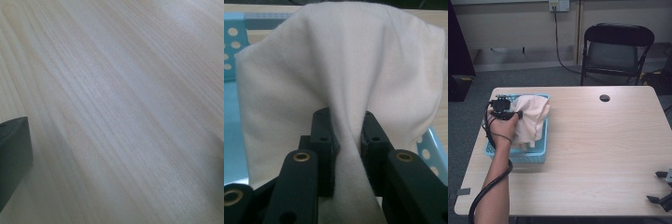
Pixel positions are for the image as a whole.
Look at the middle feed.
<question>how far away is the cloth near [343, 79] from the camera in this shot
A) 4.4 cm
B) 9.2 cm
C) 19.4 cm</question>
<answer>B</answer>
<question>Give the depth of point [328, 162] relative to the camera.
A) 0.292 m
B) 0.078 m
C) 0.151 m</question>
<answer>B</answer>
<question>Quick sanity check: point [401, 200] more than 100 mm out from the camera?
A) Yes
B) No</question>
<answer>B</answer>
